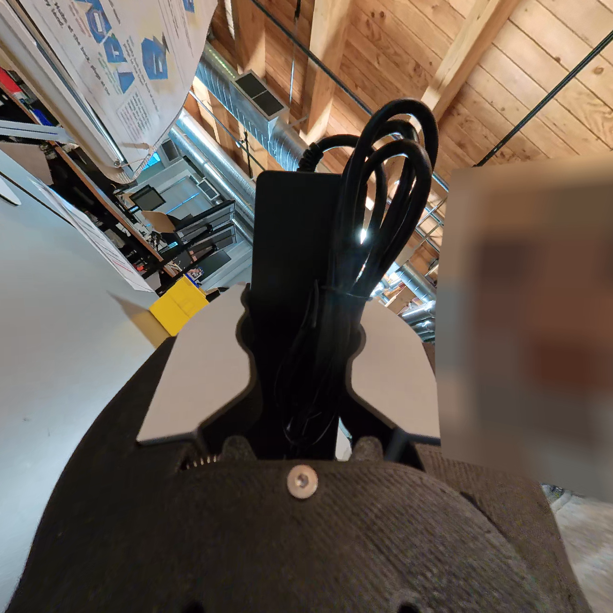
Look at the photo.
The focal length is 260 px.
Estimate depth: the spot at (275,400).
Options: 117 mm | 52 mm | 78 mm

117 mm

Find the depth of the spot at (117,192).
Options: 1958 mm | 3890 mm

3890 mm

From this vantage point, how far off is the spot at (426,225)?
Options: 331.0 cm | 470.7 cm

331.0 cm

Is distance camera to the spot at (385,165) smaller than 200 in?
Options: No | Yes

Yes

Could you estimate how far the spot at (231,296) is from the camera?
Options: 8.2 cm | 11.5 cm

11.5 cm

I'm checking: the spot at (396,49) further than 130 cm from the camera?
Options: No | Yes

Yes

